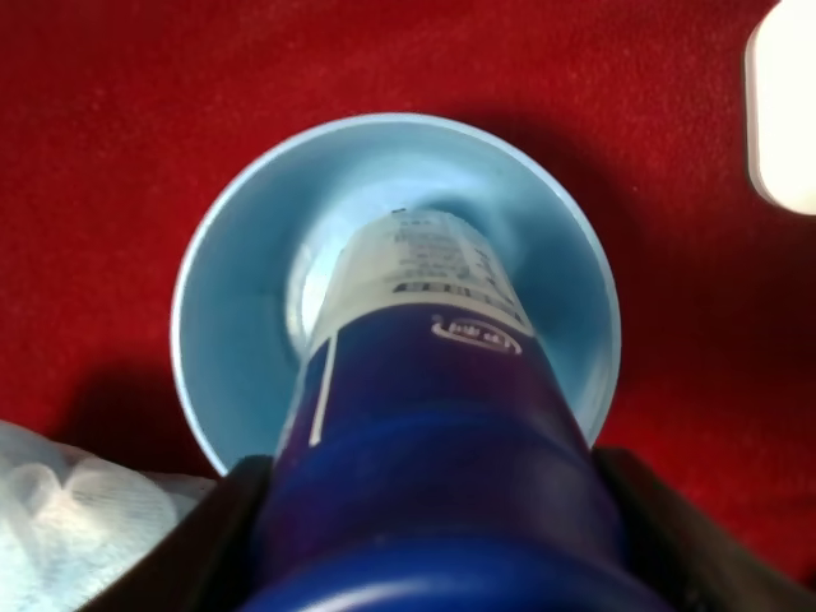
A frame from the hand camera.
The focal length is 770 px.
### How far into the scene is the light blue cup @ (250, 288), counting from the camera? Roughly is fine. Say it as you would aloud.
twenty-two centimetres

